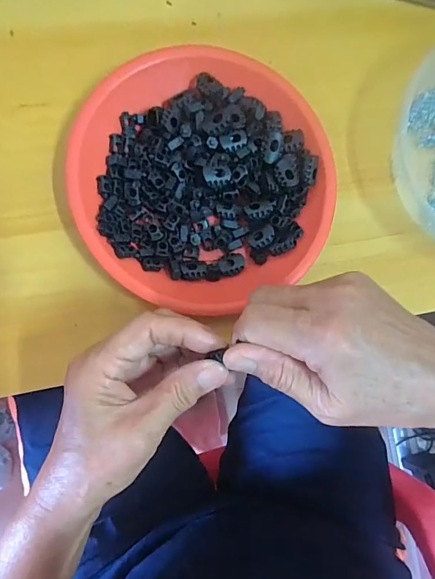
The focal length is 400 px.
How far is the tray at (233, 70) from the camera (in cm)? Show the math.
Edges: (64, 180), (336, 180)
Real span ≈ 20.9 cm
Span in the image = 336 - 64 = 272 px
Depth = focal length * real span / span in the image = 400 * 20.9 / 272 = 30.7 cm
